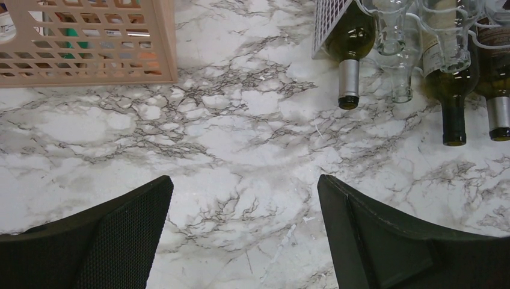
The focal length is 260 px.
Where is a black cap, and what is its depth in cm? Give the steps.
Pixel: (347, 102)
Edge pixels: (338, 102), (358, 102)
Span in the image = 358 - 338 = 20 px
True span ≈ 2.7 cm
Distance = focal length * true span / span in the image = 260 * 2.7 / 20 = 35.1 cm
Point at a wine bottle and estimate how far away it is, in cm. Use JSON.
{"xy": [448, 87], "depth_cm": 40.7}
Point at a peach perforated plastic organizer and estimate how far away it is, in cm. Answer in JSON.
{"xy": [85, 42], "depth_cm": 27.9}
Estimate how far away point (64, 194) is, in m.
0.319
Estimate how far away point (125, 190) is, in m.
0.334
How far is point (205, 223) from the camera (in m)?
0.342
